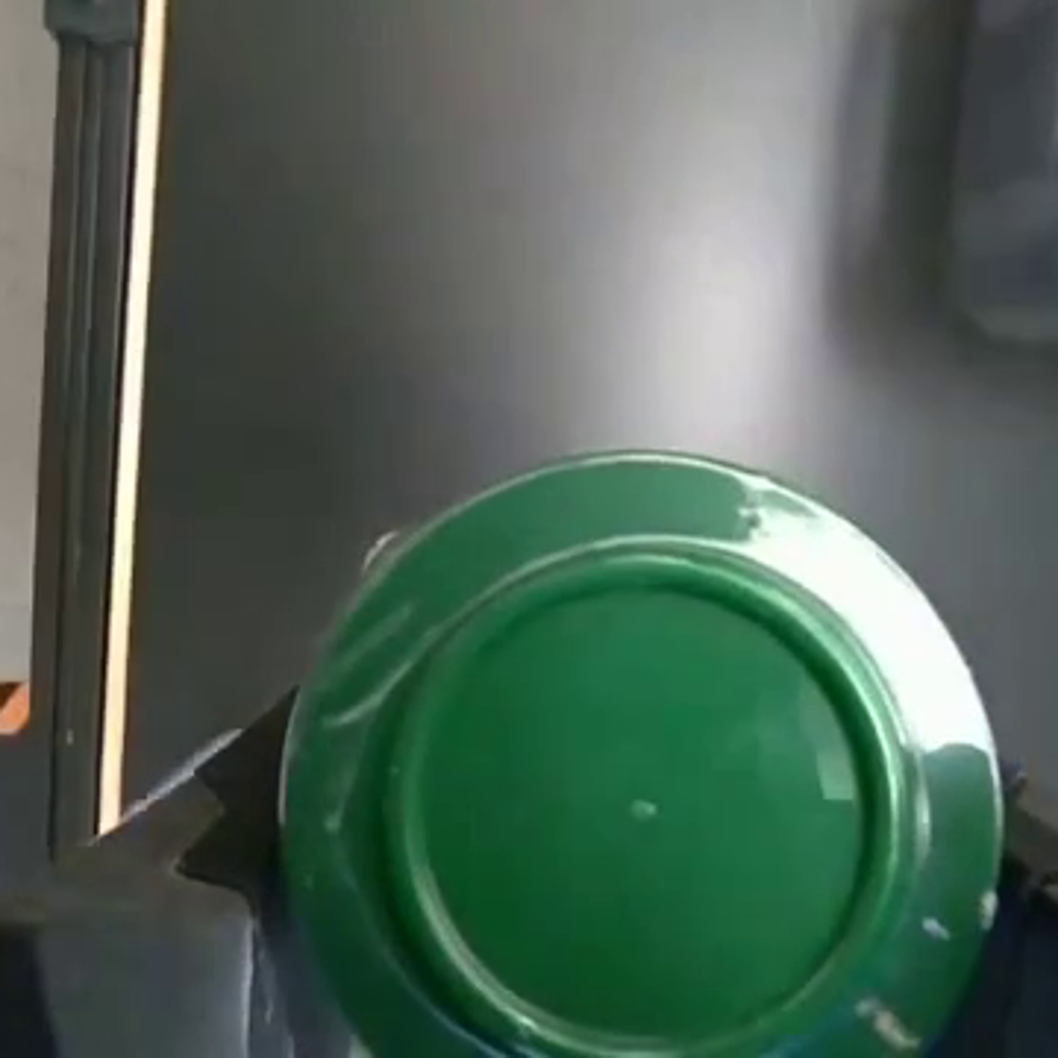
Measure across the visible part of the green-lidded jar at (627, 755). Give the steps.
True span ≈ 4.9 cm
Edges: (289, 755), (991, 755)
Apparent span = 991 − 289 = 702 px
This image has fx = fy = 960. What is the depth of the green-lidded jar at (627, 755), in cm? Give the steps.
Distance from the camera = focal length × true span ÷ apparent span = 960 × 4.9 ÷ 702 = 6.7 cm
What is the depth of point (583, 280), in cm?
27.3
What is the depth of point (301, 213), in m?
0.268
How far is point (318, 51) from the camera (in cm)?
25.9
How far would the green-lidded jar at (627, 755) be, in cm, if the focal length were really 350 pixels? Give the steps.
Distance from the camera = focal length × true span ÷ apparent span = 350 × 4.9 ÷ 702 = 2.4 cm
